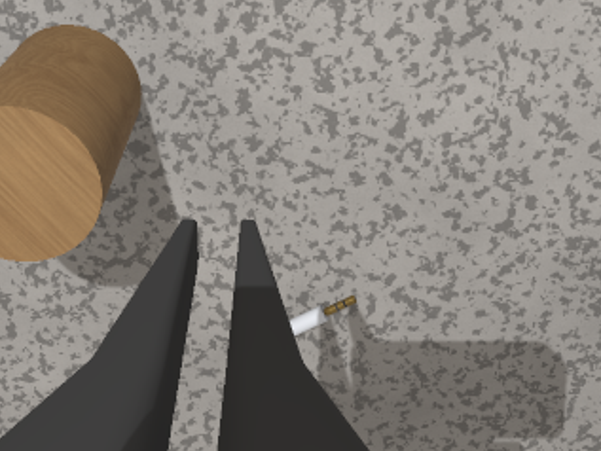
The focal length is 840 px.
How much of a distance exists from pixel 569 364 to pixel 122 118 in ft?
0.718

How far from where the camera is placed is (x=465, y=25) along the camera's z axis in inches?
11.45

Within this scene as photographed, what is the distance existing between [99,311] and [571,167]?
0.639ft

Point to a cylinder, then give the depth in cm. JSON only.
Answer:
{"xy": [36, 146], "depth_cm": 22.5}

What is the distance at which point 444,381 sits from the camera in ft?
1.206

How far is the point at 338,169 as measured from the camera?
0.317m

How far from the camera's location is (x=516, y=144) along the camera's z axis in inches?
12.35

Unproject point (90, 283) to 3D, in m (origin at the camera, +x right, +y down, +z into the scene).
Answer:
(-0.085, 0.023, 0.339)

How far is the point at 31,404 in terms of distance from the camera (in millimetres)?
368

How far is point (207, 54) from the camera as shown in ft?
0.961

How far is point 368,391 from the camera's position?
369mm

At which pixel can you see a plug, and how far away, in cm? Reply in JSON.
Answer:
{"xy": [319, 315], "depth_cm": 34.1}

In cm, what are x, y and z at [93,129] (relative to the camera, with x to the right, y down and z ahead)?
(-5.9, -2.7, 23.6)

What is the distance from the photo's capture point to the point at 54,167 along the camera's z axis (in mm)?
228
